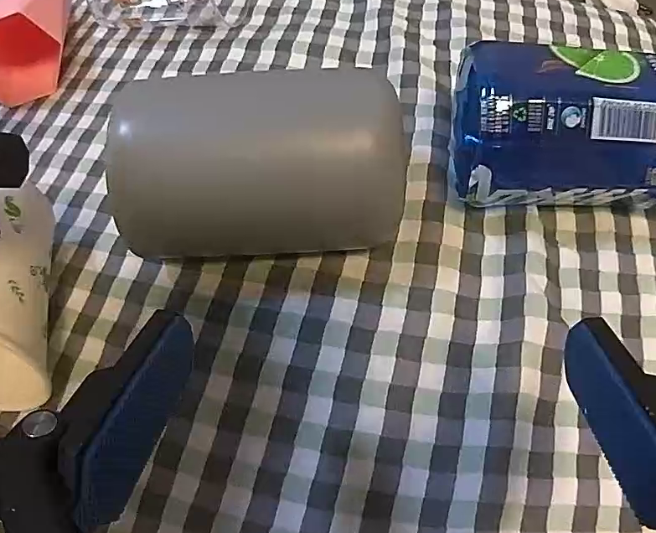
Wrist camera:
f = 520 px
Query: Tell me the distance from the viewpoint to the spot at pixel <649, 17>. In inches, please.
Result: 24.0
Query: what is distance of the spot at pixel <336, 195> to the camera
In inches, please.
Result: 6.7
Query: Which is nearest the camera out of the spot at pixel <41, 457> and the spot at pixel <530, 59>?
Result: spot at pixel <41, 457>
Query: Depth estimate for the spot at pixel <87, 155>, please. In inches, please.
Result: 9.9
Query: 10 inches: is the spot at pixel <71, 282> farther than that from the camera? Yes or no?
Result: No
